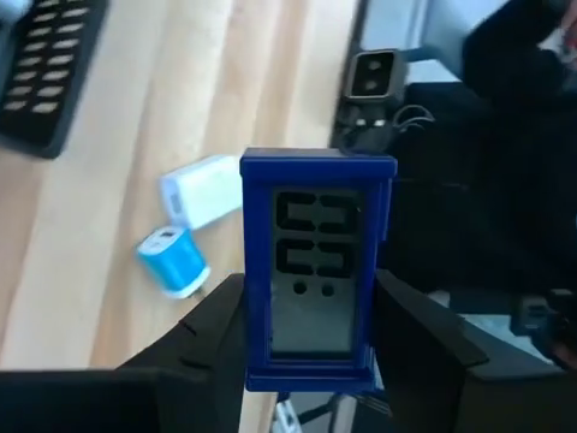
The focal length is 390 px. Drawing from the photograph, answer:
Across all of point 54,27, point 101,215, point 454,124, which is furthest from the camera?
point 454,124

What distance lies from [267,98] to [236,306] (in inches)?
9.57

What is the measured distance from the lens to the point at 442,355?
6.4 cm

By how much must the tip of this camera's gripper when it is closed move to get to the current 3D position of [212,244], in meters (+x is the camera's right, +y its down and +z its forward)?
(-0.062, 0.000, 0.168)

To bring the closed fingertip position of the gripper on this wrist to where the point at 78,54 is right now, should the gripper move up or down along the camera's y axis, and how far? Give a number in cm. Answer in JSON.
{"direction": "up", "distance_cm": 8.3}

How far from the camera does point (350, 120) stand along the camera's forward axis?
37.3cm

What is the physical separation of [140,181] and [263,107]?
0.381 feet

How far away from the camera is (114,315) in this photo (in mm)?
228

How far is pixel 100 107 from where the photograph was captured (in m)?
0.20

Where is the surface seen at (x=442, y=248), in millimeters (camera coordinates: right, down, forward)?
(280, 58, 713)

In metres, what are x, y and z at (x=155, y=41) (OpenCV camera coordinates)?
(-0.077, -0.102, 0.224)

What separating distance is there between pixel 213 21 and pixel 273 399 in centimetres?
31.9

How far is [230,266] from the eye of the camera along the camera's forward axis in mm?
294

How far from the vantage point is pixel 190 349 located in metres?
0.06

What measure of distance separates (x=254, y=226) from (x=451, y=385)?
48 mm

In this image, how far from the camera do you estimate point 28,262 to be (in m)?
0.19

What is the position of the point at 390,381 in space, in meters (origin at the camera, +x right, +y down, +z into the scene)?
(0.022, 0.036, 0.085)

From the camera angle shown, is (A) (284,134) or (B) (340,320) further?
(A) (284,134)

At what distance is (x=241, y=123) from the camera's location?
282 millimetres

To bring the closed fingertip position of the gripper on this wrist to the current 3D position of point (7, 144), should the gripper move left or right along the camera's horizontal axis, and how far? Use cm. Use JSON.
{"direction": "left", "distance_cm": 10.4}

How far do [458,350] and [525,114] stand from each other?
75.8cm

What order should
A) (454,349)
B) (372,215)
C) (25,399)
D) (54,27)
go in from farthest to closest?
(54,27), (372,215), (454,349), (25,399)

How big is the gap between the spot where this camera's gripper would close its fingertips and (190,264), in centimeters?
13.6

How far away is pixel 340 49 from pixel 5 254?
31.0cm

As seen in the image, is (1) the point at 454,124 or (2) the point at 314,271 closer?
(2) the point at 314,271

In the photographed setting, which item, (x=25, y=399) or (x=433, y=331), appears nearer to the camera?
(x=25, y=399)

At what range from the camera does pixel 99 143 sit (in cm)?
20.7
